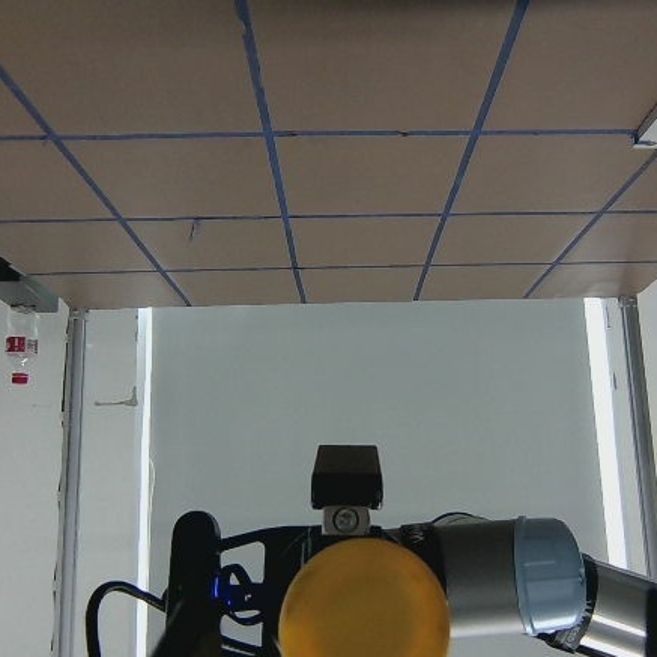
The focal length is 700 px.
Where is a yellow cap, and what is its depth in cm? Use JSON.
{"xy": [366, 623], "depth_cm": 17.1}
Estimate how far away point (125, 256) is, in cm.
117.1
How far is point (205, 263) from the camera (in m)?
1.222
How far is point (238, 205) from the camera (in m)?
0.986
